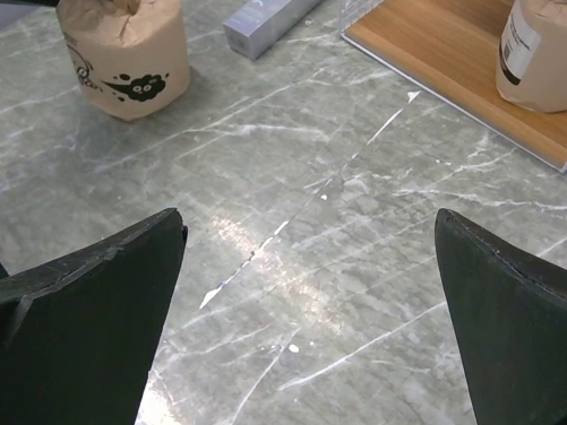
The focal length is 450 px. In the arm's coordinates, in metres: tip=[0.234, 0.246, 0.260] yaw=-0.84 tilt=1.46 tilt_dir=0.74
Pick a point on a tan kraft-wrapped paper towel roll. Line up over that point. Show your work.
Tan kraft-wrapped paper towel roll: pixel (127, 42)
Spot straight below the gripper: (341, 360)
Gap right in the image ≈ -0.190 m
Gap up in the image ≈ 0.254 m
Image right, in the arm's axes = (cos(yaw), sin(yaw)) = (cos(-0.84), sin(-0.84)) = (0.667, -0.745)
Image up, in the arm's axes = (-sin(yaw), cos(yaw)) = (0.745, 0.667)
Move = gap right * image right + gap up * image up = -0.190 * (0.667, -0.745) + 0.254 * (0.745, 0.667) = (0.062, 0.311) m
New position = tip + move = (0.234, 0.246) + (0.062, 0.311) = (0.296, 0.557) m
Length of the move = sqrt(0.062^2 + 0.311^2) = 0.317 m
Lined up to begin with (within 0.02 m)? 0.317 >= 0.02, so no
